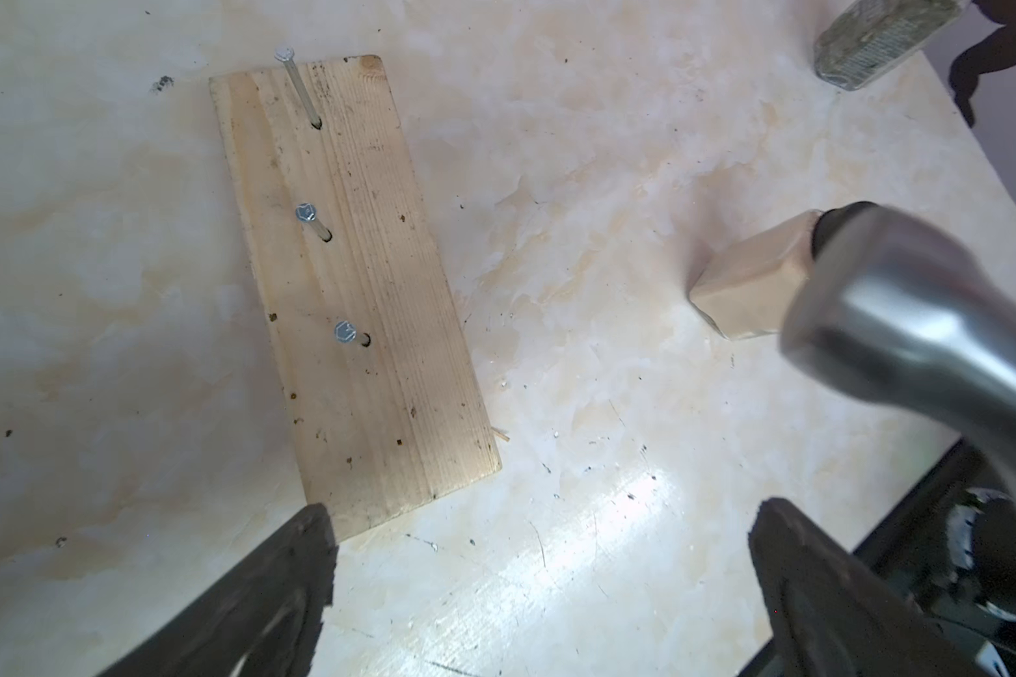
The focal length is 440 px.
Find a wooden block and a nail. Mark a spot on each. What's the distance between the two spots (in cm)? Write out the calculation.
Wooden block: at (388, 423), depth: about 18.8 cm
Nail: at (315, 119), depth: about 20.7 cm
Difference in the image plane: about 13.6 cm
Depth difference = 20.7 - 18.8 = 1.9 cm
Distance = sqrt(difference in the image plane^2 + depth difference^2) = sqrt(13.6^2 + 1.9^2) = 13.7 cm
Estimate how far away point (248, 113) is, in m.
0.201
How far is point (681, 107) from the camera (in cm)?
31.8
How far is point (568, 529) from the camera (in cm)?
23.5
